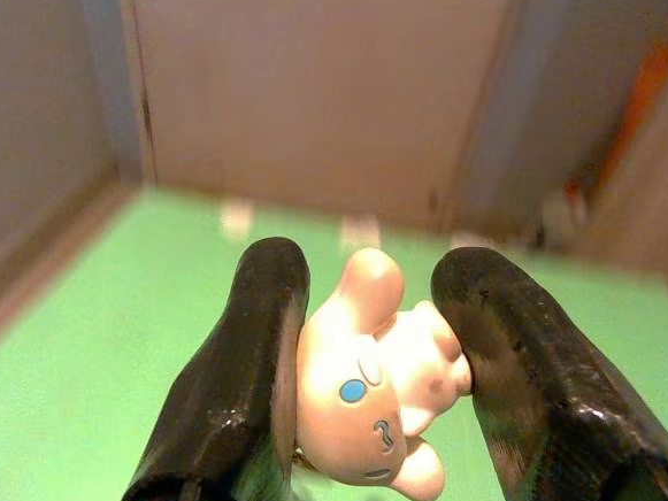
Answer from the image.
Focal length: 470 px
Is the surface at (491, 259) less than 4cm from the camera? Reply YES or NO.
NO.

How far into the scene is the surface at (407, 354), counting from the camera?
About 8.4cm.

The surface at (632, 154) from the surface at (614, 238), distance?
About 16.2cm.

Give me the depth of the surface at (499, 257).
About 9.2cm.

What's the depth to the surface at (108, 340)?
About 34.8cm.

Depth reading at the surface at (614, 238)?
About 85.9cm.

Between the surface at (23, 318) and the surface at (632, 154), which is at greater depth?
The surface at (632, 154).

